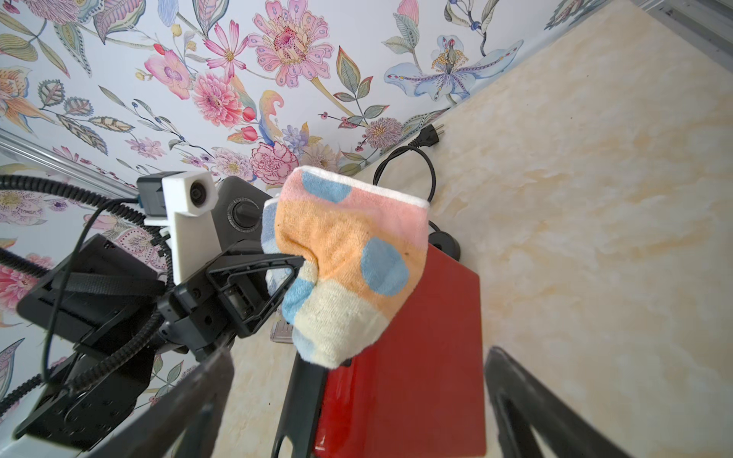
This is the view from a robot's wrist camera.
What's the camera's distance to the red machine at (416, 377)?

8.8 inches

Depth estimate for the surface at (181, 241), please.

8.2 inches

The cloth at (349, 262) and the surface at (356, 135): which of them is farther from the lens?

The surface at (356, 135)

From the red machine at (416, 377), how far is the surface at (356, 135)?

20.0 inches

